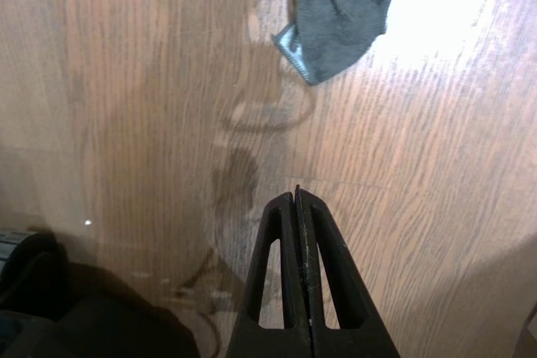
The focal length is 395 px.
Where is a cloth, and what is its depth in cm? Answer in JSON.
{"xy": [335, 33], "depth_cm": 34.9}
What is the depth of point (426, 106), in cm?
41.6
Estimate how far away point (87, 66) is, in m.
0.42
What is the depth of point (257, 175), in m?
0.47
